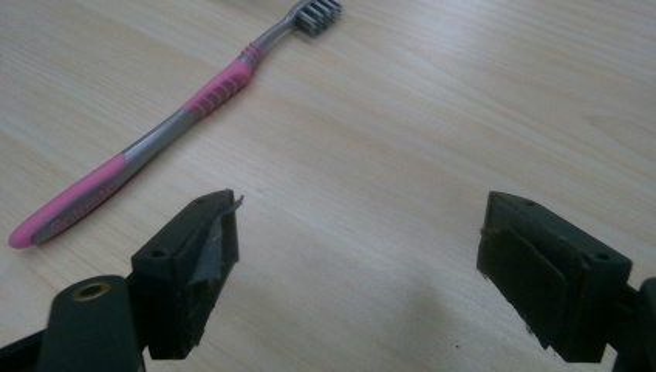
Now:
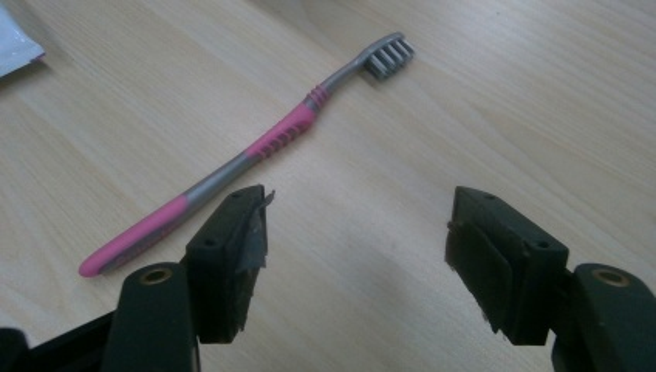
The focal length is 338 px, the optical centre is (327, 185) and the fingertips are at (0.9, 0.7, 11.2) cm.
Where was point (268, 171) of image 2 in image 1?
[212, 129]
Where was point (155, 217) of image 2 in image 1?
[89, 180]
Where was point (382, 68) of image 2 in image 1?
[312, 22]
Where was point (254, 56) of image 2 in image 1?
[188, 28]
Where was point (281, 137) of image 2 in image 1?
[219, 91]
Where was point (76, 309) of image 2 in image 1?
[11, 287]
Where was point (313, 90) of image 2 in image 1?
[247, 48]
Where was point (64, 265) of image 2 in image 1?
out of view
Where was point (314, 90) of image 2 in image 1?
[248, 47]
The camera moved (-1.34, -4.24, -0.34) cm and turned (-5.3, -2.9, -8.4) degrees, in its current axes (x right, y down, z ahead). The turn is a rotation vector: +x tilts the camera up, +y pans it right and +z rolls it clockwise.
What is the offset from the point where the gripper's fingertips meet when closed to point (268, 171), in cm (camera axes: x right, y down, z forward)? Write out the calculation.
In image 1: (212, 129)
Lens distortion: small
Without the rotation = (212, 129) rotated by (5.3, 2.9, 8.4) degrees = (240, 82)
Disparity in y = 82 − 171 = -89 px
Pixels from centre = 82 − 185 = -103 px
Depth = (focal length × move down − pixels from centre × move ahead) ÷ disparity = (338 × (-4.24) − (-103) × (-0.34)) ÷ (-89) = (-1433.12 − 35.02) ÷ (-89) = -1468.14 ÷ (-89) = 16.5 cm
Right of the camera = (x − centre x) × depth ÷ focal length = (268 − 327) × 16.5 ÷ 338 = -2.9 cm
Down from the camera = (y − centre y) × depth ÷ focal length = (171 − 185) × 16.5 ÷ 338 = -0.7 cm
From the fingertips = (right, down, depth) − fingertips = (-2.9, -0.7, 16.5) − (0.9, 0.7, 11.2) = (-3.8, -1.4, 5.3) cm
Is that point where the fingertips would close? no
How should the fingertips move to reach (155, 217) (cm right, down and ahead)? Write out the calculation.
In image 1: (89, 180)
Lens distortion: small
Without the rotation = (89, 180) rotated by (5.3, 2.9, 8.4) degrees = (117, 117)
Disparity in y = 117 − 217 = -100 px
Pixels from centre = 117 − 185 = -68 px
Depth = (focal length × move down − pixels from centre × move ahead) ÷ disparity = (338 × (-4.24) − (-68) × (-0.34)) ÷ (-100) = (-1433.12 − 23.12) ÷ (-100) = -1456.24 ÷ (-100) = 14.6 cm
Right of the camera = (x − centre x) × depth ÷ focal length = (155 − 327) × 14.6 ÷ 338 = -7.4 cm
Down from the camera = (y − centre y) × depth ÷ focal length = (217 − 185) × 14.6 ÷ 338 = 1.4 cm
From the fingertips = (right, down, depth) − fingertips = (-7.4, 1.4, 14.6) − (0.9, 0.7, 11.2) = (-8.3, 0.7, 3.4) cm
Is that point where the fingertips would close? no
